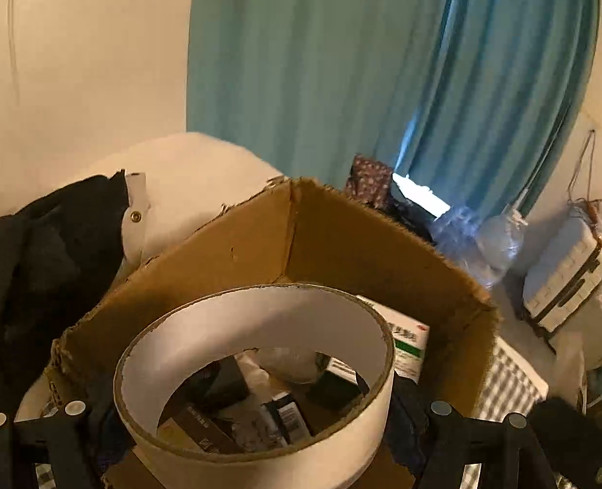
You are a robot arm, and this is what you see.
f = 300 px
Camera distance of pixel [177, 45]? (Unit: inches) Tell me briefly.

It's roughly 17.5 inches from the lens.

depth of the open cardboard box at [366, 246]
(Unit: inches) Tell me briefly.

It's about 10.7 inches away.

I wonder if pixel [268, 77] is further away from the camera than the black garment at [2, 285]. Return a boolean.

True

farther from camera: pixel [452, 70] or pixel [342, 273]? Tell me briefly.

It would be pixel [452, 70].

Find the distance between pixel [262, 278] and the camera. (Unit: inches) Tell me briefly.

Pixel [262, 278] sits about 12.4 inches away.

